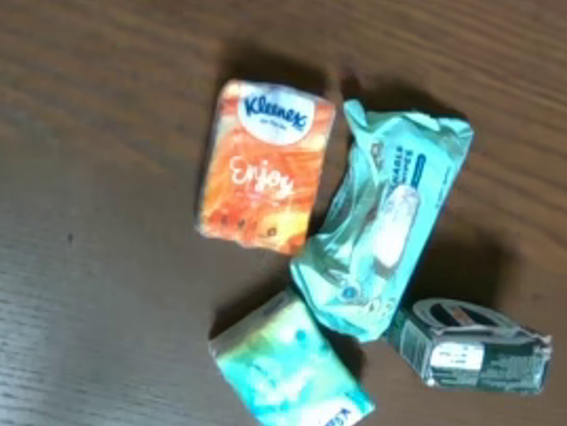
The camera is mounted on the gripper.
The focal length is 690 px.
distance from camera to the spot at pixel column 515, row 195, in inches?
Seen from the camera, the spot at pixel column 515, row 195 lies at a depth of 15.1 inches.
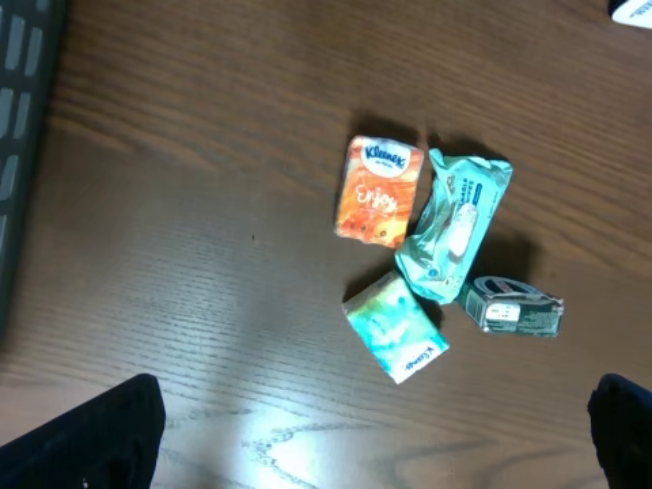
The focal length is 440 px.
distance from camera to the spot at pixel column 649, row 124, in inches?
Seen from the camera, the spot at pixel column 649, row 124 lies at a depth of 13.9 inches.
